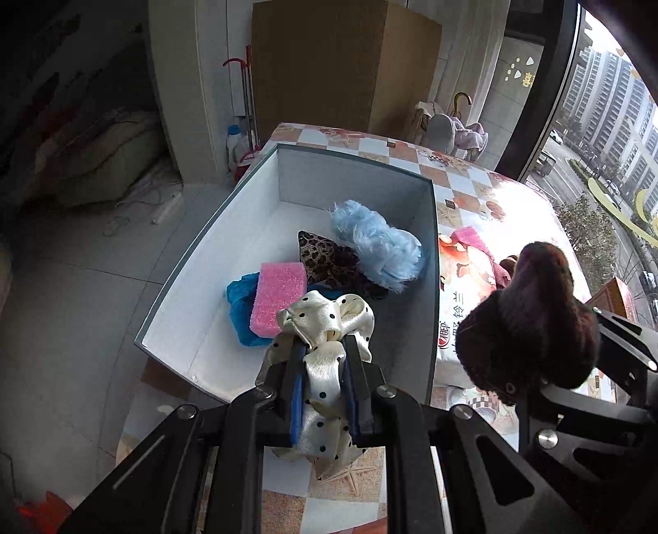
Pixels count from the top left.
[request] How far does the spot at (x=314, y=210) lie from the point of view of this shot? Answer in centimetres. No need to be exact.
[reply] 36 cm
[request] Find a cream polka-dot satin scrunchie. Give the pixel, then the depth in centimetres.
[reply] (x=325, y=329), 11 cm
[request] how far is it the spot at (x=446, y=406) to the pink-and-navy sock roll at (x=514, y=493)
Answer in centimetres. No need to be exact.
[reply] no pink-and-navy sock roll in this image
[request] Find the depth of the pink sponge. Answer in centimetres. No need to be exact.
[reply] 22 cm
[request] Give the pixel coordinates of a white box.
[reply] (x=230, y=230)
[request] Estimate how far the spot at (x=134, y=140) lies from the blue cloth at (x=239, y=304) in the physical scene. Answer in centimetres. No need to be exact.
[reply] 133 cm
